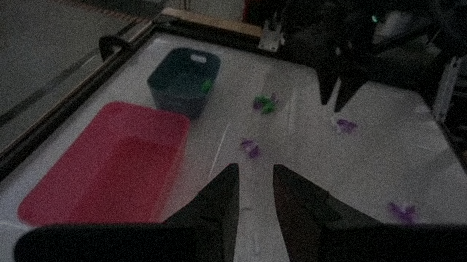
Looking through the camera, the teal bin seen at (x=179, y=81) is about 49.6 cm away.
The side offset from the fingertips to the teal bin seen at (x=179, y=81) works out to 12.9 cm to the left.
